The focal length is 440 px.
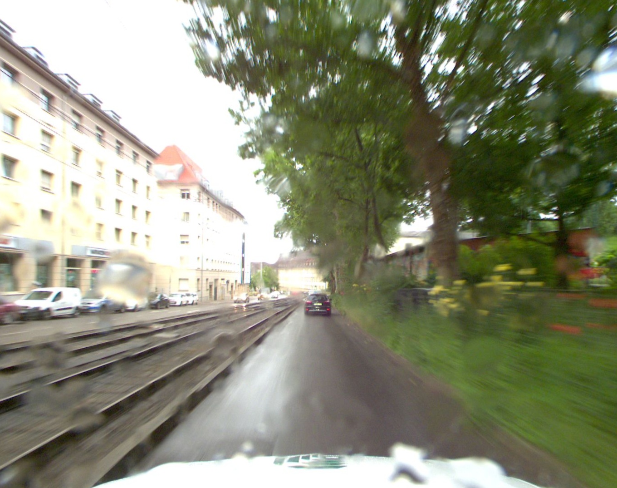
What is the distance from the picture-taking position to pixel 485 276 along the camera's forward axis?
21361mm

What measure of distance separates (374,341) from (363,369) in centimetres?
370

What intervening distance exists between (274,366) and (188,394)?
2.82 metres

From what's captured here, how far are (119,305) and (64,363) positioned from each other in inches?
917

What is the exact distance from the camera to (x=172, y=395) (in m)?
7.41

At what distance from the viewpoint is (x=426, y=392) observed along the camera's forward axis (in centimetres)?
704

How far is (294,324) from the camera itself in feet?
70.2

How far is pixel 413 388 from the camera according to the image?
24.5 ft

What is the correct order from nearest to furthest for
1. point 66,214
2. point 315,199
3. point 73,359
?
point 73,359 → point 315,199 → point 66,214

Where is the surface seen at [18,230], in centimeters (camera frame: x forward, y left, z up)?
(2846, 1881, 75)

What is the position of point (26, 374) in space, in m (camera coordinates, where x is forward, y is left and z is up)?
(8.62, 5.72, -2.62)

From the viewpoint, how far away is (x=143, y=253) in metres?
48.6

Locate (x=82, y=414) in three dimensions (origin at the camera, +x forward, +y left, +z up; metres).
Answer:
(6.43, 3.46, -2.56)

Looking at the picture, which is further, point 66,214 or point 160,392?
point 66,214

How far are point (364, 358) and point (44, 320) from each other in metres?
19.7

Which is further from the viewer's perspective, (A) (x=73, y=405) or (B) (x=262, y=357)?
(B) (x=262, y=357)

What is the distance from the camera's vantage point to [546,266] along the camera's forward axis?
59.3ft

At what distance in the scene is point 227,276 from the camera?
78.5 m

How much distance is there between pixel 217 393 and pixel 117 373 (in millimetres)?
2971

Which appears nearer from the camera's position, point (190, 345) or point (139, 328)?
point (190, 345)

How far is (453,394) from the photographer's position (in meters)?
5.97

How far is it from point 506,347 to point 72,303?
990 inches

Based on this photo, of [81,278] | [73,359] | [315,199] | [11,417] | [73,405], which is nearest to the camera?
[11,417]
